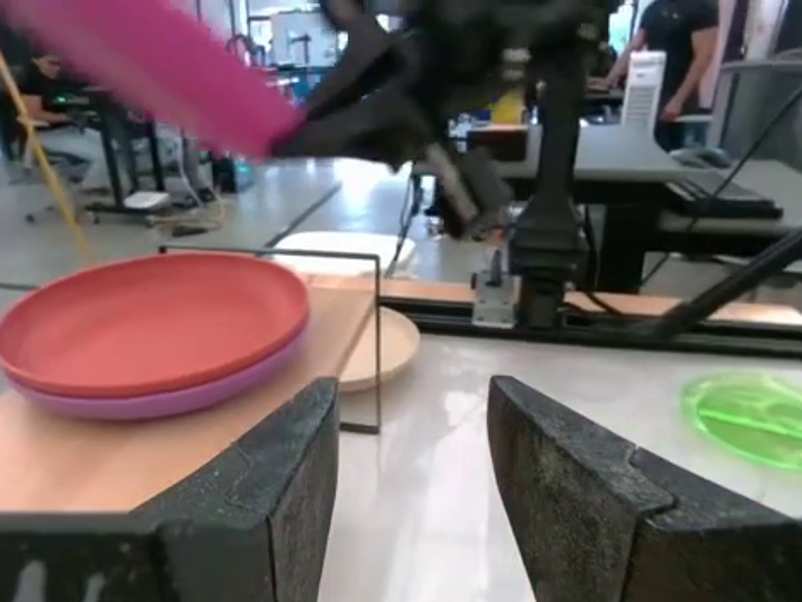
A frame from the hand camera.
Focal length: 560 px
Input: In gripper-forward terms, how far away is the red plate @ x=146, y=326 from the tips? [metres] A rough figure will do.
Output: 0.27 m
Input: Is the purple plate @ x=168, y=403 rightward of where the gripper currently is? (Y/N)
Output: N
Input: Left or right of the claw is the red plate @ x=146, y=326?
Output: left
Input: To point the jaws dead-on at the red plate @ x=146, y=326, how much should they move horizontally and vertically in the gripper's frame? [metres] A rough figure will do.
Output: left: 0.17 m / down: 0.09 m
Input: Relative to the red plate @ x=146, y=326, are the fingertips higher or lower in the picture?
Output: lower
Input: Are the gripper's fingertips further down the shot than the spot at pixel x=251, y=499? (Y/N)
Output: N
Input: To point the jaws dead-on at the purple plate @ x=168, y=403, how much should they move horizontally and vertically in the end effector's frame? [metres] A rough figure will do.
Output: left: 0.12 m / down: 0.09 m
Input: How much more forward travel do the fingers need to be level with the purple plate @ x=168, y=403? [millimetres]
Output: 164 mm
